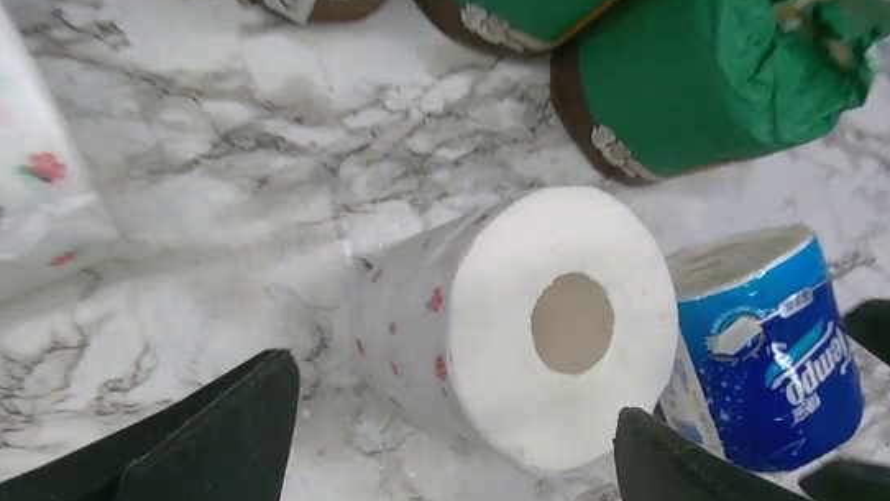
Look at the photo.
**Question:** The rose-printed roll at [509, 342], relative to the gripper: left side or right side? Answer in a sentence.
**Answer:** In this image, the rose-printed roll at [509, 342] sits on the gripper's right.

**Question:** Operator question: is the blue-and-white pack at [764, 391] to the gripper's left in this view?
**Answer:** no

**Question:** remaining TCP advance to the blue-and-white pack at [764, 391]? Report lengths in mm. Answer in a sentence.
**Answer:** Ignoring sideways offset, the blue-and-white pack at [764, 391] is ahead of the fingertips along the tool axis by 109 millimetres.

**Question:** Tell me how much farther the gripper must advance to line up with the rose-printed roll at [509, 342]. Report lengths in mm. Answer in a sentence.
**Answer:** Looking down the gripper's axis, the fingertips are behind the rose-printed roll at [509, 342] by 70 millimetres.

